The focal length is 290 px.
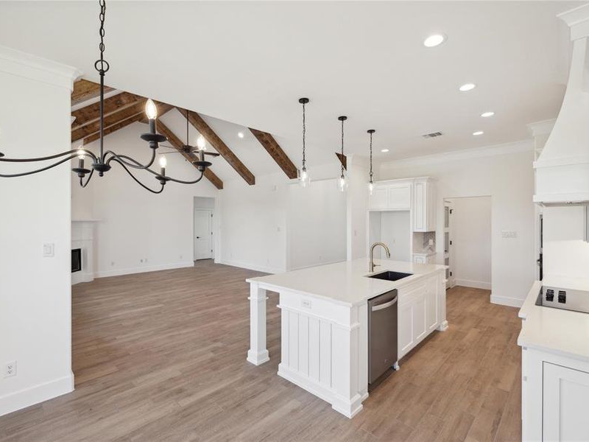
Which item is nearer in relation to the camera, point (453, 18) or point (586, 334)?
point (586, 334)

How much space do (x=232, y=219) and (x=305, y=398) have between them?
766 cm

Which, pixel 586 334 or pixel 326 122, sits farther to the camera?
pixel 326 122

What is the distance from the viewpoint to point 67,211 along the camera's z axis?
251cm

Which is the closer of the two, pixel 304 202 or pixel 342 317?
pixel 342 317

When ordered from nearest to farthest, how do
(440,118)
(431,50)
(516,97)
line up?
(431,50)
(516,97)
(440,118)

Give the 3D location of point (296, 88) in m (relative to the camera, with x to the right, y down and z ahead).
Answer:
(0.02, -1.34, 2.96)

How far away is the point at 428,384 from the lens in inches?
105

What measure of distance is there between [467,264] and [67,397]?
716 centimetres

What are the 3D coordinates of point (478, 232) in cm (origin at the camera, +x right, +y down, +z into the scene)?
(407, 25, 655)

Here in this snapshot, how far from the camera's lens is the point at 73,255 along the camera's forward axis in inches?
260

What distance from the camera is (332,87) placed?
2947mm

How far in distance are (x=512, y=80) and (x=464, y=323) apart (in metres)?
3.17

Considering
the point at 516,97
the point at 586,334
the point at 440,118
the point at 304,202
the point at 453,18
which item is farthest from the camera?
the point at 304,202

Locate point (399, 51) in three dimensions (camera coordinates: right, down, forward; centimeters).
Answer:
(81, -132, 229)

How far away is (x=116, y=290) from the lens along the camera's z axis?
6.08 meters

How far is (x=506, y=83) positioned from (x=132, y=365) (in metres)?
4.67

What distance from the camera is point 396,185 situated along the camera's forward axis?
593cm

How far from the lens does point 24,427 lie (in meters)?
2.09

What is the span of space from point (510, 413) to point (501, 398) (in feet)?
0.68

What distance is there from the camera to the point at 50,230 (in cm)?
242

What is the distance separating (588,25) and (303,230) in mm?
6963

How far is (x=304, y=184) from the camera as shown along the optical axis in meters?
3.54
